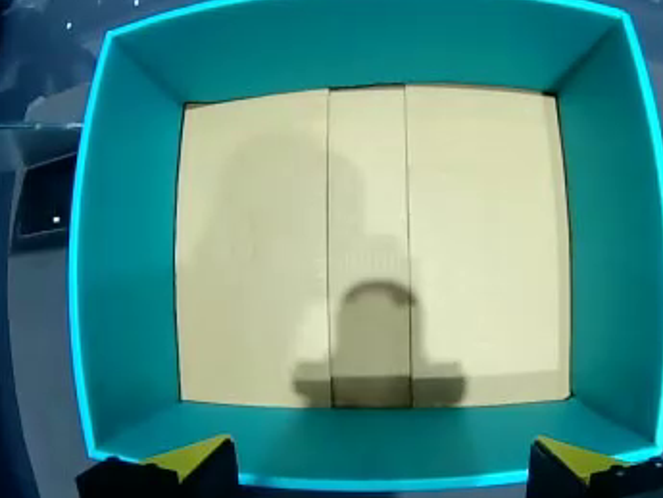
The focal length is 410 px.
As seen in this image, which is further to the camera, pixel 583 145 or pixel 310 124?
pixel 310 124

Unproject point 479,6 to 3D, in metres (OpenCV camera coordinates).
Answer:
(0.090, -0.166, 0.225)

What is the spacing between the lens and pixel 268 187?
352mm

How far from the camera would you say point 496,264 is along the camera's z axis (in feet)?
1.047

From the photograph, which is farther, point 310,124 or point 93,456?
point 310,124

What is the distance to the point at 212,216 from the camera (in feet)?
1.174

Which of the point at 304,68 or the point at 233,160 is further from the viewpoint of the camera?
the point at 233,160

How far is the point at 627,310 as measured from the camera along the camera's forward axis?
21.7 centimetres

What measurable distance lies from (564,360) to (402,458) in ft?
0.616

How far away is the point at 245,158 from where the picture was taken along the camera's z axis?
0.358 m

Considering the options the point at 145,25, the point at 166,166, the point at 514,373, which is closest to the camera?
the point at 145,25

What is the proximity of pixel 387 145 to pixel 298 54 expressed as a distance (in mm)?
109

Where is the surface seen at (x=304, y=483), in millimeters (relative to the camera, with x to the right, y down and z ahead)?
(-18, 122, 189)

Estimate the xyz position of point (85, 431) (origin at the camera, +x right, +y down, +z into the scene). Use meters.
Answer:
(-0.171, 0.112, 0.216)

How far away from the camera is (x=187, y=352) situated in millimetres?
350

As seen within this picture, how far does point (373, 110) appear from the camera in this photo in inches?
13.65

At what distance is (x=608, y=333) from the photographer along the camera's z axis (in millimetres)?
242

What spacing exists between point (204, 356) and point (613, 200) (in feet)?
1.176

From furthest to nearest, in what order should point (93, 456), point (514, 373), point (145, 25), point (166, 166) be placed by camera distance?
point (166, 166) → point (514, 373) → point (145, 25) → point (93, 456)

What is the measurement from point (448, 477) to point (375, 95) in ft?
1.010

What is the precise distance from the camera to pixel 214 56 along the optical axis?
0.292m

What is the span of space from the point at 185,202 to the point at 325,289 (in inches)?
6.14

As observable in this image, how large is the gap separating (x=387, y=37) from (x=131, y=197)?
227 millimetres
